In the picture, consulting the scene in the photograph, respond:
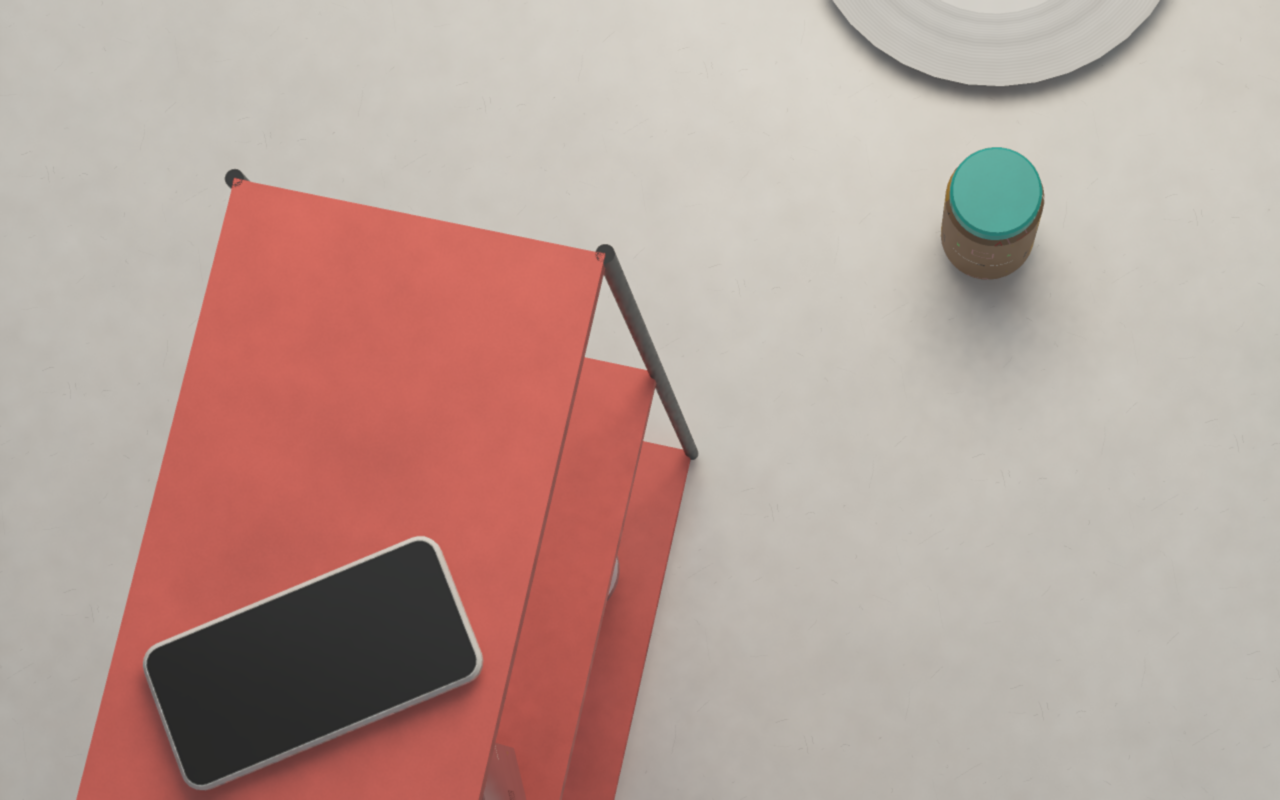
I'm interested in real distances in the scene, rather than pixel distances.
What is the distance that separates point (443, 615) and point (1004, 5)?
834mm

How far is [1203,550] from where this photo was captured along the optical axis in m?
1.756

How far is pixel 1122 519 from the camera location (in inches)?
69.43

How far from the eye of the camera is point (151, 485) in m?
1.824

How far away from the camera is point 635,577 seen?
1.773m

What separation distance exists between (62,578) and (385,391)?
2.303ft

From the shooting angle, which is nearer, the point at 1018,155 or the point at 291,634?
the point at 291,634

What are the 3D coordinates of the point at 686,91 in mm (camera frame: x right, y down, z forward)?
(33, -216, 1839)

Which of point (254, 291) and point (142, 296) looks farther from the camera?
point (142, 296)

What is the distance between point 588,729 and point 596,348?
26.3 centimetres

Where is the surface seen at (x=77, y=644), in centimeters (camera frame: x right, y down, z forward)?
(-38.8, 16.9, 180.9)

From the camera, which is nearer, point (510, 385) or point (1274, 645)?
point (510, 385)

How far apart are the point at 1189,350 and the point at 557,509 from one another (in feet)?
1.719

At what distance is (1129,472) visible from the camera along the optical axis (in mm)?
1768

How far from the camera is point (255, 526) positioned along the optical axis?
1.184 meters

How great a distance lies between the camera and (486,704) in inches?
45.74

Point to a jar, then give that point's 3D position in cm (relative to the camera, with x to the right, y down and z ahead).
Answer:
(991, 213), at (22.5, -11.9, 167.7)

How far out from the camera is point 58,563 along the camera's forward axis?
1820 millimetres
